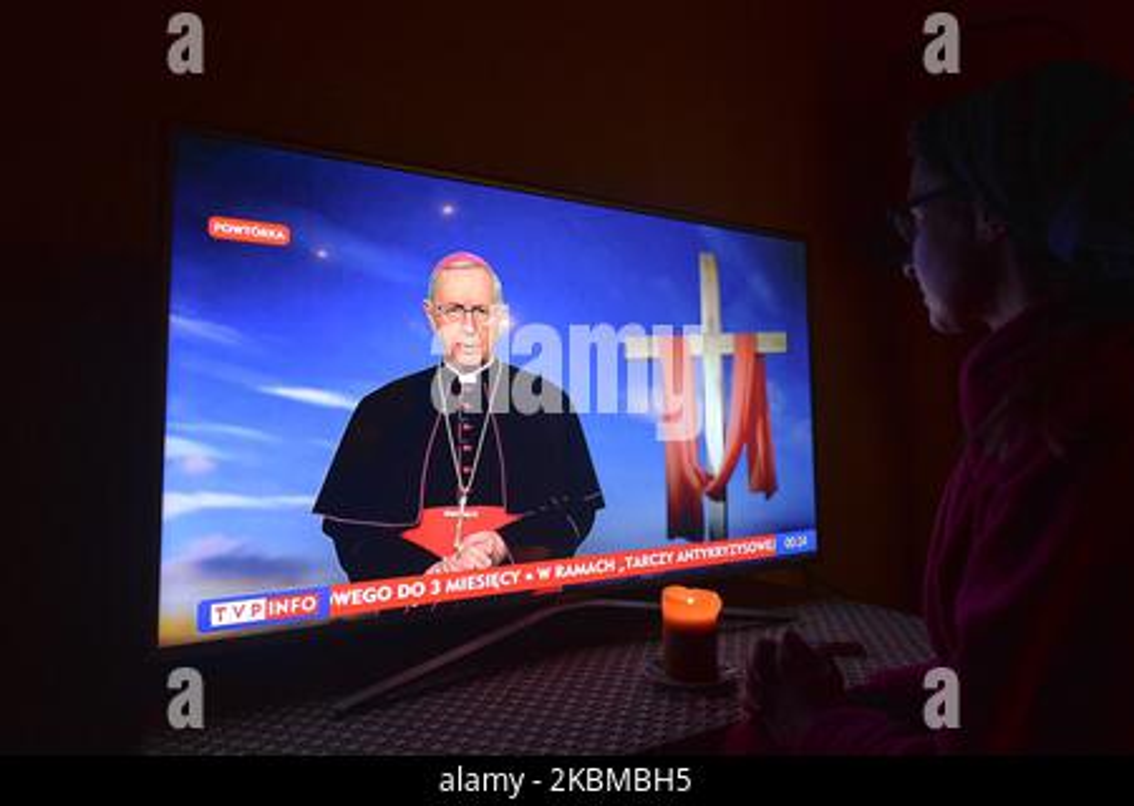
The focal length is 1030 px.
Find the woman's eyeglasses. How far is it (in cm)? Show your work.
Location: (908, 212)
Opposite edges: (895, 230), (953, 182)
Apparent size = sqrt((953 - 895)^2 + (230 - 182)^2) = 75 px
Real size ≈ 8.0 cm
Distance from the camera = focal length * real size / apparent size = 1030 * 8.0 / 75 = 109.9 cm
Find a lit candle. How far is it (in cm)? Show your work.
Location: (689, 633)
Opposite edges: (689, 588), (691, 681)
Apparent size = sqrt((691 - 689)^2 + (681 - 588)^2) = 93 px
Real size ≈ 11.4 cm
Distance from the camera = focal length * real size / apparent size = 1030 * 11.4 / 93 = 126.3 cm
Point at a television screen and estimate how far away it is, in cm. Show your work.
Location: (462, 391)
Opposite edges: (170, 386), (810, 401)
Apparent size = sqrt((810 - 170)^2 + (401 - 386)^2) = 640 px
Real size ≈ 81.5 cm
Distance from the camera = focal length * real size / apparent size = 1030 * 81.5 / 640 = 131.2 cm
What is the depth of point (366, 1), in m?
1.460
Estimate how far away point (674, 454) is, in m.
1.516
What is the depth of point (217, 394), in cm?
115.0
